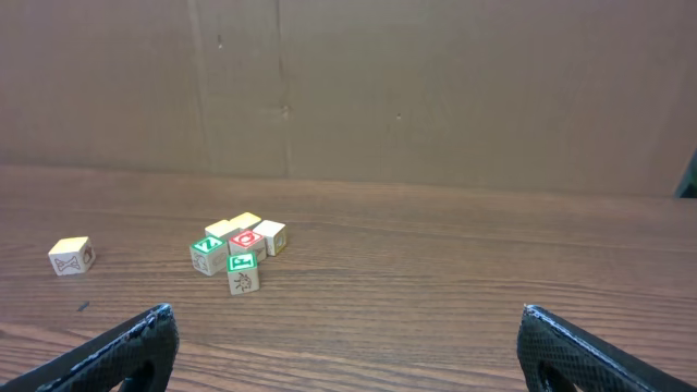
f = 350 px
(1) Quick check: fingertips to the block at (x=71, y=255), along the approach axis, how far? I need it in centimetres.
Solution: 25.2 centimetres
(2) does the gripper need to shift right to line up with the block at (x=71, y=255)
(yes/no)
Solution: no
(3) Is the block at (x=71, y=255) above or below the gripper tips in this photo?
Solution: above
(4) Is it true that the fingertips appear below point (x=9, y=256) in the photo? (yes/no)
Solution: yes
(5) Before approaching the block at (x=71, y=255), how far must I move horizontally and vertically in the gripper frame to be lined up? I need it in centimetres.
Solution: 30.7 centimetres left, then 15.2 centimetres down
